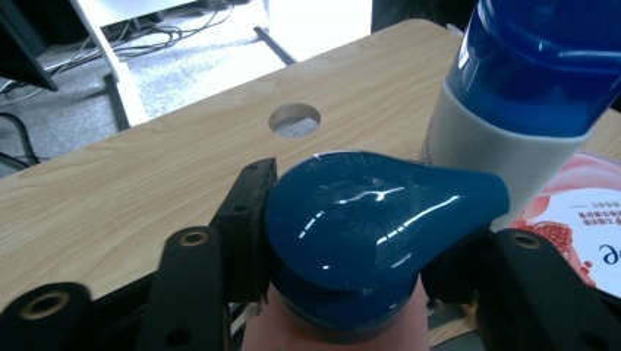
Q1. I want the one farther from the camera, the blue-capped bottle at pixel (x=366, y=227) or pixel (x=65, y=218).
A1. pixel (x=65, y=218)

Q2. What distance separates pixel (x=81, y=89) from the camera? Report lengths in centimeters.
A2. 142.3 cm

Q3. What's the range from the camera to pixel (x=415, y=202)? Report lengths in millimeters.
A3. 71 mm

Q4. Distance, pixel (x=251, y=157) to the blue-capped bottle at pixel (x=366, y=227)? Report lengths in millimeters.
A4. 221 mm

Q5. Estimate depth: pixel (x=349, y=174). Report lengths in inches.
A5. 3.0 in

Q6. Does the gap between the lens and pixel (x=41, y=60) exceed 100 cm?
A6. yes

